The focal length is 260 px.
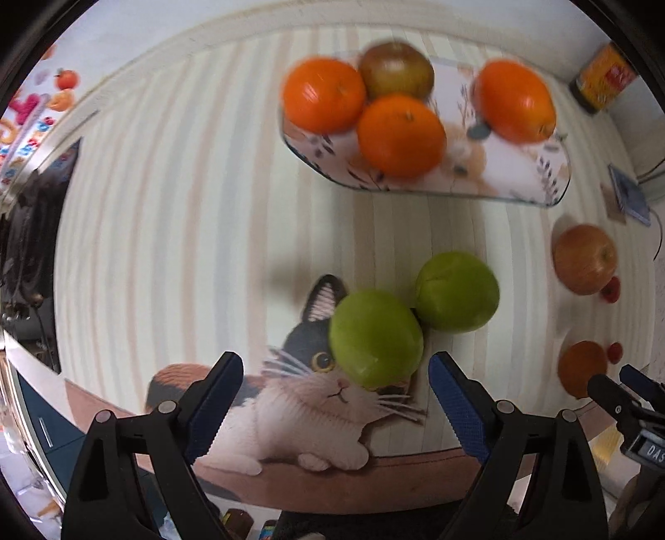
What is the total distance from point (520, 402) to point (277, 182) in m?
0.291

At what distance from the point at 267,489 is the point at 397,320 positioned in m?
0.206

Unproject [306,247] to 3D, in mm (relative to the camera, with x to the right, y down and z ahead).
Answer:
(-21, -26, 186)

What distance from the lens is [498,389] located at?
17.2 cm

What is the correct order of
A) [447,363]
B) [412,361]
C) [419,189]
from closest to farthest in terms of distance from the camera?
[447,363], [412,361], [419,189]

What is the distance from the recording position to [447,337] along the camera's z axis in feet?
0.582

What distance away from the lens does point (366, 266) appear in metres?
0.183

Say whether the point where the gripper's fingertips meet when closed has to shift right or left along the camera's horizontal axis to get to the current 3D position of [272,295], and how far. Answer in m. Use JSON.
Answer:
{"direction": "left", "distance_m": 0.046}

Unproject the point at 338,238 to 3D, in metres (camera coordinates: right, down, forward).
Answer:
(0.003, -0.032, 0.185)

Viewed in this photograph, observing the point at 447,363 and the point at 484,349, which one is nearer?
the point at 447,363

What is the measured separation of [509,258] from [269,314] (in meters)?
0.201

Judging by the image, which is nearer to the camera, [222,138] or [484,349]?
[484,349]

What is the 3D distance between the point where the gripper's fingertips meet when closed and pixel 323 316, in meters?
0.054

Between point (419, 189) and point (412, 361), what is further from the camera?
point (419, 189)

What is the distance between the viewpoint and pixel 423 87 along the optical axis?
141 millimetres

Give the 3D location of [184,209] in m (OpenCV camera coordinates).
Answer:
(-0.135, -0.065, 0.194)

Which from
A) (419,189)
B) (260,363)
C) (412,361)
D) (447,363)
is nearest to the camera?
(447,363)

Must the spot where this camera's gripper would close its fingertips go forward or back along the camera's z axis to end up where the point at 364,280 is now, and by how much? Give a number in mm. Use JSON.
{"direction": "forward", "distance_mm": 52}

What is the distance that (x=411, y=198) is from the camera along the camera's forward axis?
0.604ft

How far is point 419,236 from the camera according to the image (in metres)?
0.182

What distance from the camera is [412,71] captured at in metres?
0.131

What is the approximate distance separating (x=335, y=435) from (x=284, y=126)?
242 mm

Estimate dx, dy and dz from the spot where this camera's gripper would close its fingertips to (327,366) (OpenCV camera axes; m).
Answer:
(-0.005, 0.027, 0.050)

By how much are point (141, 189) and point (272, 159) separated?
151 millimetres

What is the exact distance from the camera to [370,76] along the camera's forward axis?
14.1cm

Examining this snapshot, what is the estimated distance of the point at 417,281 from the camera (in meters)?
0.156

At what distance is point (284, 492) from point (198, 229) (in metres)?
0.254
